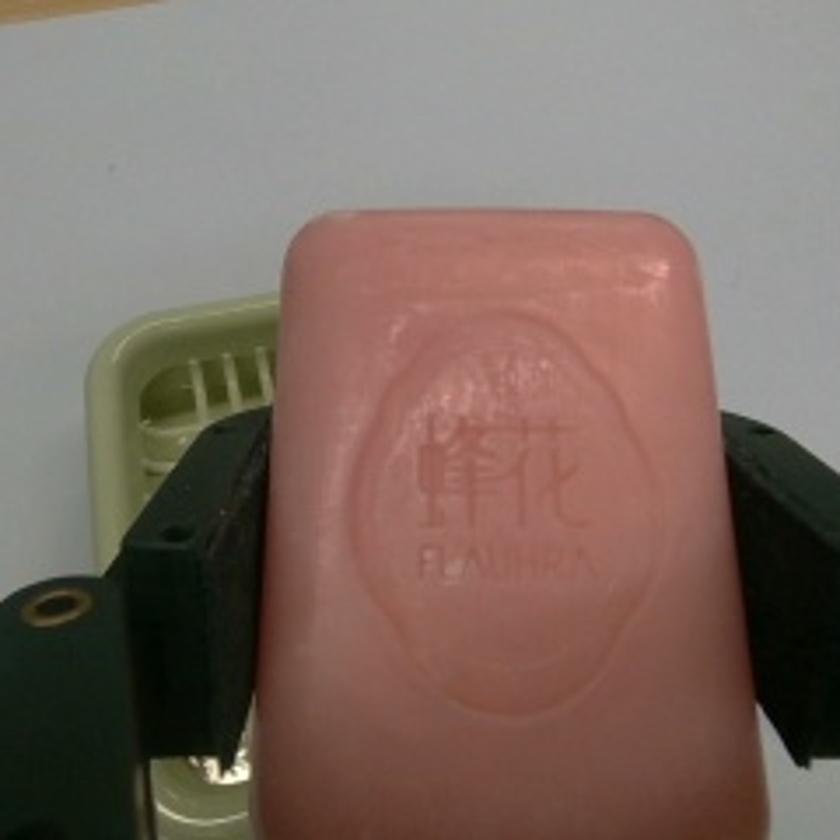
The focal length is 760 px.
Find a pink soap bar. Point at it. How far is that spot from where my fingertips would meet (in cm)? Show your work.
Where the fingertips would meet: pixel (467, 470), depth ≈ 11.4 cm
Pink soap bar: pixel (509, 684), depth ≈ 7.3 cm
Forward = object depth − fingertip depth = 7.3 − 11.4 = -4.1 cm
Right of the fingertips ≈ 0.1 cm
Down from the fingertips ≈ 1.8 cm
Total distance = √(forward² + right² + down²) = √((-4.1)² + 0.1² + 1.8²) = 4.5 cm
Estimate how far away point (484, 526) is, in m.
0.077
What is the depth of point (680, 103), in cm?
29.0
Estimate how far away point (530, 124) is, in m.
0.280
